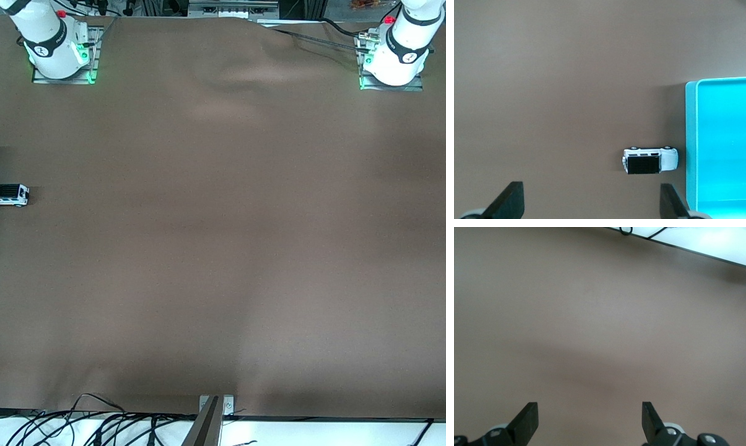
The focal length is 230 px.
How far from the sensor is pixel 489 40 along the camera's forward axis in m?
0.543

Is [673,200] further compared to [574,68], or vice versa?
[574,68]

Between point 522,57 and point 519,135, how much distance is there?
189 millimetres

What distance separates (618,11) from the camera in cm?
51.6

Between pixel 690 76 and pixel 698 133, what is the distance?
13.9 cm

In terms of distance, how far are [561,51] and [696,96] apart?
31.0 cm

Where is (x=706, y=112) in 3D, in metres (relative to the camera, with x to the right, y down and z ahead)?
(0.251, 0.007, 0.540)

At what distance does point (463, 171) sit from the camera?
0.598 m

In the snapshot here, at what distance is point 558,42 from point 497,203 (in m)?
0.459

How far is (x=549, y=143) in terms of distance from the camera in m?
0.573

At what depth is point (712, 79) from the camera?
0.432 m

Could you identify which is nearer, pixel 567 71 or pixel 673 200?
pixel 673 200

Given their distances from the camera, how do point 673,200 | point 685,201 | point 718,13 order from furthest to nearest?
point 685,201, point 718,13, point 673,200

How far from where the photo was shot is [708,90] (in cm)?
53.1

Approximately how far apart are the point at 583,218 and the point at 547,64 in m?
0.395

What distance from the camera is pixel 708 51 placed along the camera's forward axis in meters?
0.517

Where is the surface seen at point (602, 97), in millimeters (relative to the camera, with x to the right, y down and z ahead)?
(7, -29, 548)

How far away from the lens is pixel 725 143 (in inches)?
21.58

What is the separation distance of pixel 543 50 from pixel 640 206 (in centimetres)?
44.9

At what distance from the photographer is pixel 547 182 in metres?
0.589

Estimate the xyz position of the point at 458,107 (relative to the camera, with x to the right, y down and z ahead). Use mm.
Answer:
(-342, -5, 573)

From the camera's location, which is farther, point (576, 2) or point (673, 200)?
point (576, 2)

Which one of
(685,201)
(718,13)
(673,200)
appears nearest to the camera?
(673,200)
